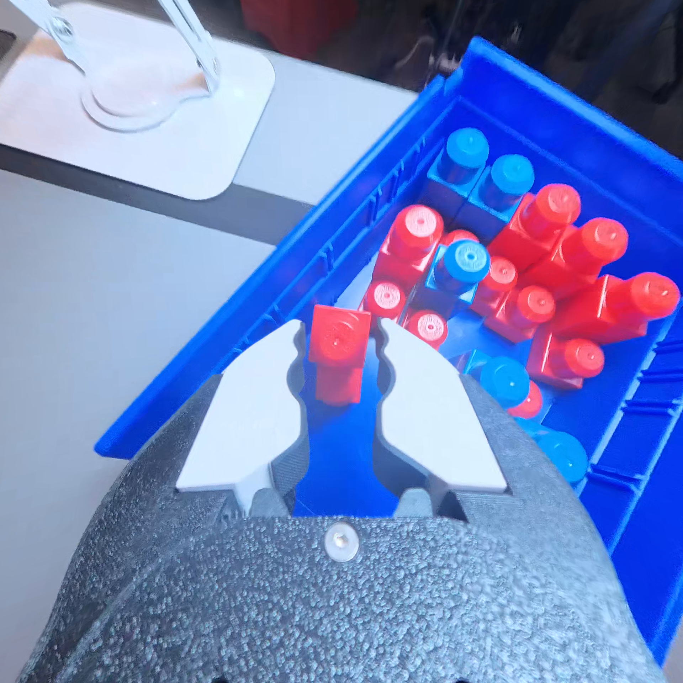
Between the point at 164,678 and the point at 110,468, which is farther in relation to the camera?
the point at 110,468

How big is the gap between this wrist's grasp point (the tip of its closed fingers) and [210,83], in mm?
274

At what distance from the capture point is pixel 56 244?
0.236 meters

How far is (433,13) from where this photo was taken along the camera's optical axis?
122.7 centimetres

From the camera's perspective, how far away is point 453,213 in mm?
209

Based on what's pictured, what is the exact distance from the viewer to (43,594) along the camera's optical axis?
0.186 m

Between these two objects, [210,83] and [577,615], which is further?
[210,83]

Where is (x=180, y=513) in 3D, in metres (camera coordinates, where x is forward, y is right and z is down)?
(0.057, -0.032, 0.034)

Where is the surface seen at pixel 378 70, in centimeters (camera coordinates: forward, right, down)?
(120.6, 15.6, -114.2)

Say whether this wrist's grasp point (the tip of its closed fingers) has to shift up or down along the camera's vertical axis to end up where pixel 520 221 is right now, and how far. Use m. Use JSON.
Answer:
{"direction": "up", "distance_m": 0.070}

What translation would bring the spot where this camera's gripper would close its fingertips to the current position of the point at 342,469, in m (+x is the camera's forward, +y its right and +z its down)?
(0.065, 0.001, 0.102)

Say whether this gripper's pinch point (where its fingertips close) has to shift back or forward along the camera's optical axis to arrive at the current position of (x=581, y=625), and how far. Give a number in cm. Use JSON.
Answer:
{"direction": "back", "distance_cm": 10.3}

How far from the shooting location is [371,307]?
19.4 cm

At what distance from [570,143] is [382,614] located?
239 mm

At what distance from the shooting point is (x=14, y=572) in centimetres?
18.8

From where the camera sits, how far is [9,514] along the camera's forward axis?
195 millimetres

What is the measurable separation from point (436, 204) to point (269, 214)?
13.8cm

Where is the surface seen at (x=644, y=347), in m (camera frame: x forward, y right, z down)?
(0.185, 0.196, 0.004)

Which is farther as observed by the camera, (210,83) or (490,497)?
(210,83)

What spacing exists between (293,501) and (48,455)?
0.583ft

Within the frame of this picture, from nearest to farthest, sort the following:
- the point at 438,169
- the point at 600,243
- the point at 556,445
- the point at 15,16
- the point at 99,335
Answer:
1. the point at 556,445
2. the point at 600,243
3. the point at 438,169
4. the point at 99,335
5. the point at 15,16

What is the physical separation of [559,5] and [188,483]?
1.816 meters

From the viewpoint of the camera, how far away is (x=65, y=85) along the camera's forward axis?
0.261 m

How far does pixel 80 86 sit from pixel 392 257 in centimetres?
33.5

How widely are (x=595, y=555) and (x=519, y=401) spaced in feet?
0.346

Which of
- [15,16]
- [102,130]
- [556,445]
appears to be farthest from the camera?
[15,16]

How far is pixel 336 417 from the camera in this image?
0.216 metres
